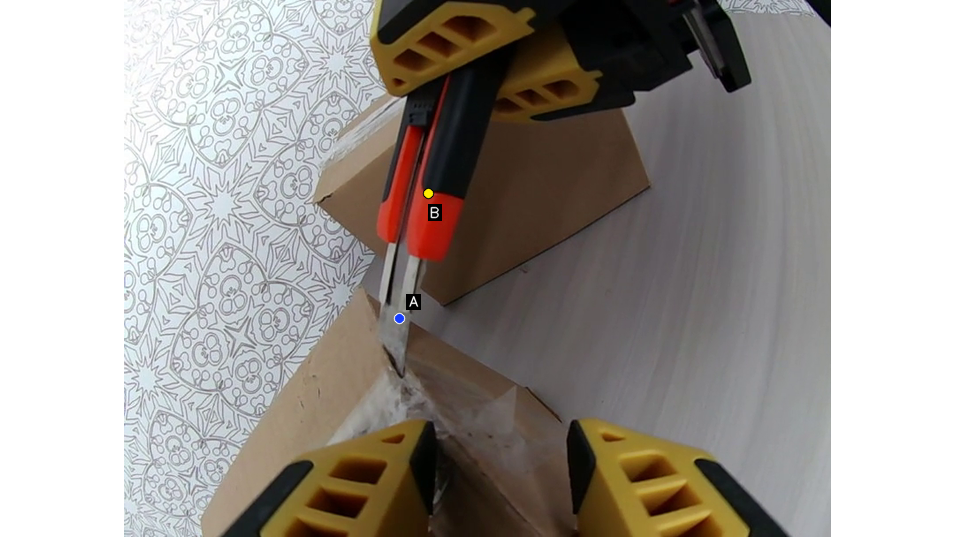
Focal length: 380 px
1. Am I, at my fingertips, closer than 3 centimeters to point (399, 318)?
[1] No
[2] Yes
1
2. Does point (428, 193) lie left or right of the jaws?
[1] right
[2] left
2
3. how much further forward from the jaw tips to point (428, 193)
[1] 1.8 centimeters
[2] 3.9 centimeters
2
